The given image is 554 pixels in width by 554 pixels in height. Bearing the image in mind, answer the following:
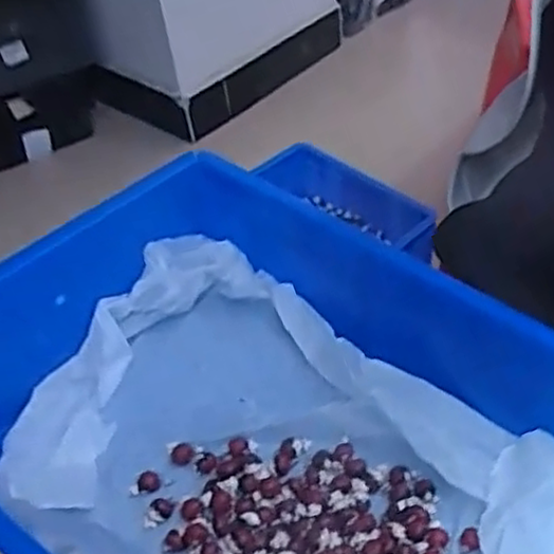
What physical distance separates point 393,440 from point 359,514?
90 mm

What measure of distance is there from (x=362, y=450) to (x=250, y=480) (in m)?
0.110

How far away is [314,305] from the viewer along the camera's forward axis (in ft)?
2.670

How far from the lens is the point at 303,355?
76.6 cm

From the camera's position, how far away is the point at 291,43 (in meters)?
2.224

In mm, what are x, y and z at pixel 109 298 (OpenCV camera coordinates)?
(-168, 29, 809)

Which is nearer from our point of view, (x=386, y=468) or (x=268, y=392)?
(x=386, y=468)

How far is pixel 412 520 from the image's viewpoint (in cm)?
60.9

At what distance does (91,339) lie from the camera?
80.1 cm

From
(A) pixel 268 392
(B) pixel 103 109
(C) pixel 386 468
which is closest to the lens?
(C) pixel 386 468

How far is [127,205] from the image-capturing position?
2.629 ft

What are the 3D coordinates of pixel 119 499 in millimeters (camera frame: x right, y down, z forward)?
(-143, 210, 689)

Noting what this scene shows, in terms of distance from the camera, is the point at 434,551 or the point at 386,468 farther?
the point at 386,468

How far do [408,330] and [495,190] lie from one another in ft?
0.871

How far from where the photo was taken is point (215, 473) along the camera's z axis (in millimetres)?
688

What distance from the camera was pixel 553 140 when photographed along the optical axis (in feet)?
2.656

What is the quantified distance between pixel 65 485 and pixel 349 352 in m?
0.295

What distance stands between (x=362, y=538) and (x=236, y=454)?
6.50 inches

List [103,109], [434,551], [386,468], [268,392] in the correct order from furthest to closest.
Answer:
[103,109] > [268,392] > [386,468] > [434,551]

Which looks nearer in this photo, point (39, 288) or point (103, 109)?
point (39, 288)

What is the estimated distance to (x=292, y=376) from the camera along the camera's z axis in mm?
761

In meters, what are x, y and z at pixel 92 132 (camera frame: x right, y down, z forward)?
(-0.492, -0.383, 2.264)

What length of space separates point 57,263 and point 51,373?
113 millimetres
